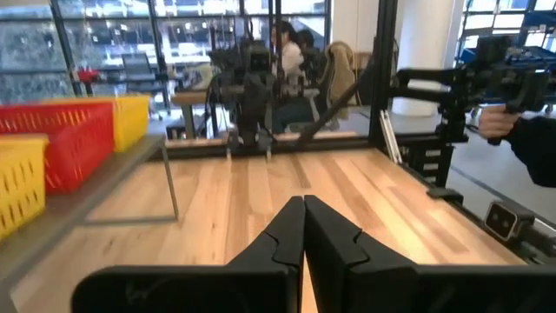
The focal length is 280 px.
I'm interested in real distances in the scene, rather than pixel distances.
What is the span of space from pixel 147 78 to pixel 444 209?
180.64 inches

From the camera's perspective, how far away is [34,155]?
8.10 inches

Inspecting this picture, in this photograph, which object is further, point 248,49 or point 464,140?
point 464,140

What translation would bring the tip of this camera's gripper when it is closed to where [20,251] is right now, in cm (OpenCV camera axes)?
(-17.7, 4.1, 7.0)

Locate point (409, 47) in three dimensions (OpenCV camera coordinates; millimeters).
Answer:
(1715, -1476, 3689)

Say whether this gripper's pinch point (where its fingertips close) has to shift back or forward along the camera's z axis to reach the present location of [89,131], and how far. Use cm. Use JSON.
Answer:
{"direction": "forward", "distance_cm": 16.1}

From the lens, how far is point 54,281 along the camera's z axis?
0.36 metres

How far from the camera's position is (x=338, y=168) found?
689 mm

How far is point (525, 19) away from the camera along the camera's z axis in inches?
159.70

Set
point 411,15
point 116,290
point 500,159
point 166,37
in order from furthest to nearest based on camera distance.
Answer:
point 166,37, point 411,15, point 500,159, point 116,290

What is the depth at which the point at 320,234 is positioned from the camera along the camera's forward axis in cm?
7.9

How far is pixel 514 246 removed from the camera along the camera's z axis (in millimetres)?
387

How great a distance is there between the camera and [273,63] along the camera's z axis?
0.61 metres

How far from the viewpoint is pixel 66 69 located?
13.860 ft

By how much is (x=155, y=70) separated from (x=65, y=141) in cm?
452.1

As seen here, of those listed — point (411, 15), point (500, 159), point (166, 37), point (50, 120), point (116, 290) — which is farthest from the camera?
point (166, 37)

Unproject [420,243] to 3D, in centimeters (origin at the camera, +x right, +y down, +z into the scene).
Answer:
(20.8, 12.5, 41.2)

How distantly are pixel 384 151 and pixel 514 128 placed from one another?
28.9 cm

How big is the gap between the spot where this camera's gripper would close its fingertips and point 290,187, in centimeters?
49.1

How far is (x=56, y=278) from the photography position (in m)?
0.37

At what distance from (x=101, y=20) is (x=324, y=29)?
3.27m

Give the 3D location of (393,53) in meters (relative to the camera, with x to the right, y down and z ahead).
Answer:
(0.292, -0.272, 0.720)

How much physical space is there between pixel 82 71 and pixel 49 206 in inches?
197.38

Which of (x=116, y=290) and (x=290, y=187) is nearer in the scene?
(x=116, y=290)

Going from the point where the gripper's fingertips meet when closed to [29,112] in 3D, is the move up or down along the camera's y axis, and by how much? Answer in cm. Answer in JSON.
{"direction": "up", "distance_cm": 7.1}

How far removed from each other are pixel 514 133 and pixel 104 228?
0.80 meters

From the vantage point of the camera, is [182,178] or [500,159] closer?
[182,178]
